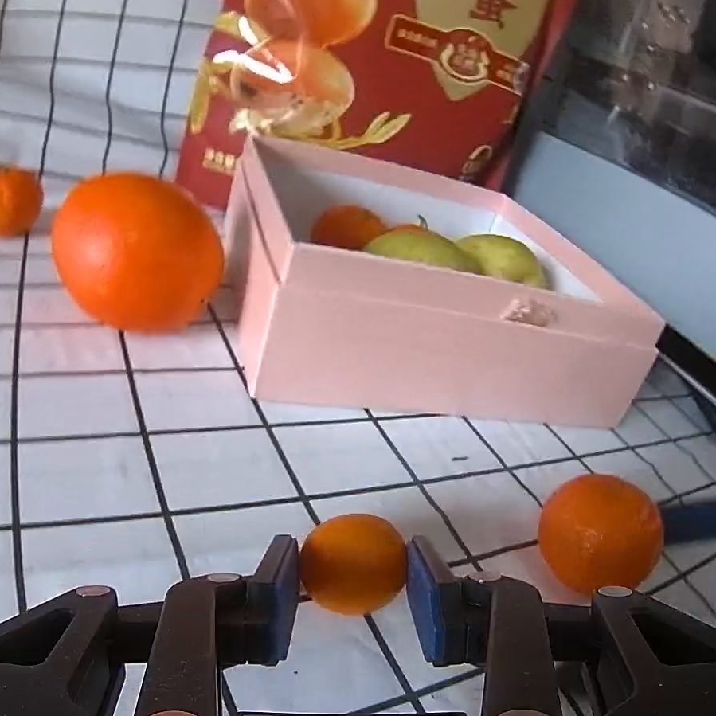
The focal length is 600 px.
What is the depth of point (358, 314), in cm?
22.7
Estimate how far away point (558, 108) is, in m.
0.49
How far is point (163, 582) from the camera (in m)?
0.16
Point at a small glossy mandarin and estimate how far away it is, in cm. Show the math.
Pixel: (352, 562)
Edges: (353, 514), (353, 616)
Size in the image = 616 - 514 = 102 px
Real size ~ 2.6 cm
Distance from the camera = focal length * real size / size in the image = 600 * 2.6 / 102 = 15.3 cm
